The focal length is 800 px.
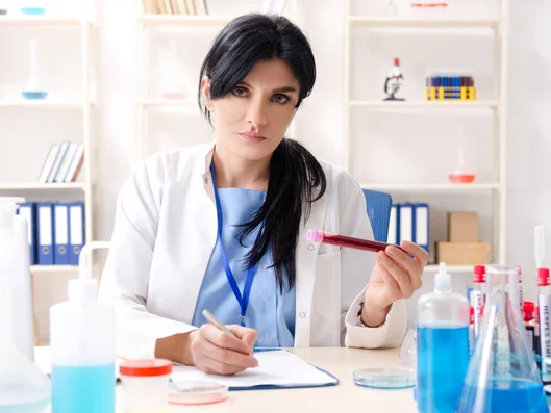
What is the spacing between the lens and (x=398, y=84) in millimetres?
3826

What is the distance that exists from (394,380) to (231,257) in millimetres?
654

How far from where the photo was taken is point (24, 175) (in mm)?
3996

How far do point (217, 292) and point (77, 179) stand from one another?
2.35m

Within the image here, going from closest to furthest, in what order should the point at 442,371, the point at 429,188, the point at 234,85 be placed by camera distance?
the point at 442,371
the point at 234,85
the point at 429,188

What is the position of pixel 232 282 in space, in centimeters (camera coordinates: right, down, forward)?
(-10, 17, 180)

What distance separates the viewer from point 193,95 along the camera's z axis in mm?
3990

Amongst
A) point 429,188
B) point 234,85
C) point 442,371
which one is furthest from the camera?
point 429,188

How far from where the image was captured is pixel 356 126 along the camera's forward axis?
403 cm

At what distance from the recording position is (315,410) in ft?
3.71

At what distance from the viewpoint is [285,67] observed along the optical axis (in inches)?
69.9

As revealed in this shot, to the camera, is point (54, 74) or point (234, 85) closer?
point (234, 85)

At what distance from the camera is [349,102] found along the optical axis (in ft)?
12.4

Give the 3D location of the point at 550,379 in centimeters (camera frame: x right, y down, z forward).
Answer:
(36, 23, 104)

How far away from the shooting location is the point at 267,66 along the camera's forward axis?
1753mm

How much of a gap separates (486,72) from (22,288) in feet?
11.0

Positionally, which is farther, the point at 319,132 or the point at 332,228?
the point at 319,132

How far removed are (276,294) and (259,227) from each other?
0.54 feet

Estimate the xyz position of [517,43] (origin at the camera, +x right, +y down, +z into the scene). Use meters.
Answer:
(1.22, -0.82, 4.01)

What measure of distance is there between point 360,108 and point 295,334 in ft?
7.87

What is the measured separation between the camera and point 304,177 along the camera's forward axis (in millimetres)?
1935

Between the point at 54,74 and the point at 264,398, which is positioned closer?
the point at 264,398

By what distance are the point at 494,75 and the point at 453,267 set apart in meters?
1.02
